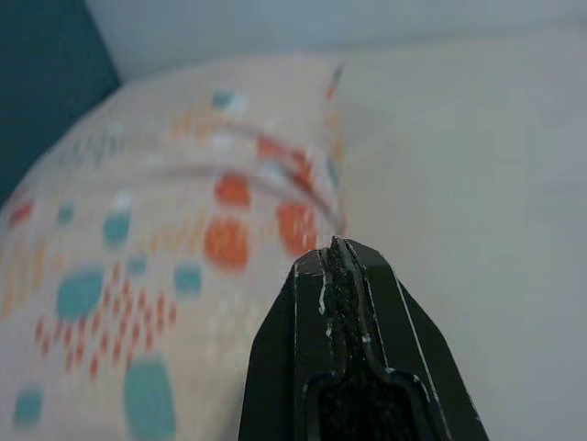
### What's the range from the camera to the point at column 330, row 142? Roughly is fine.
28 centimeters

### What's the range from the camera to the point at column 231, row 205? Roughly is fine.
19 centimeters

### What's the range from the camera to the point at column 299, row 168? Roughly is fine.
23 centimeters

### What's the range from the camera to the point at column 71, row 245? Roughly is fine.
18 centimeters

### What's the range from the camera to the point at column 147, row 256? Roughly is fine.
17 centimeters

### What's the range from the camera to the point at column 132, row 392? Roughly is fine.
14 centimeters

